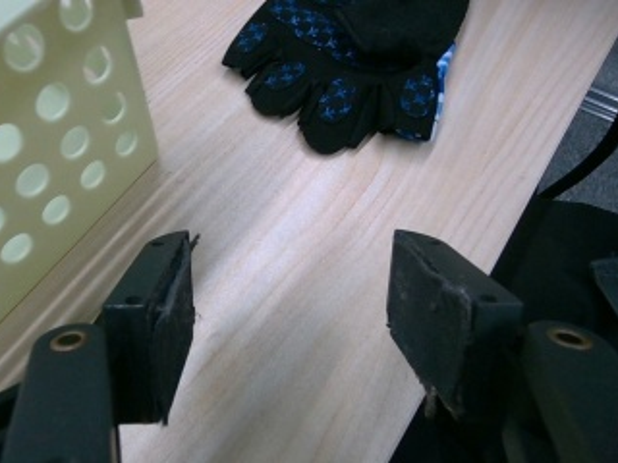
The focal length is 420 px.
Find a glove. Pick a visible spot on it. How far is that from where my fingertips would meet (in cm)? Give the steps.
Where the fingertips would meet: pixel (294, 259), depth ≈ 11.4 cm
Glove: pixel (337, 70), depth ≈ 16.8 cm
Ahead = object depth - fingertip depth = 16.8 - 11.4 = 5.4 cm
Right of the fingertips ≈ 2.2 cm
Down from the fingertips ≈ -7.2 cm
Total distance = √(ahead² + right² + down²) = √(5.4² + 2.2² + (-7.2)²) = 9.3 cm
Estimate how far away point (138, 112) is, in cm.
12.8
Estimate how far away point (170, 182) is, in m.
0.152
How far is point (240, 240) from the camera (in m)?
0.141
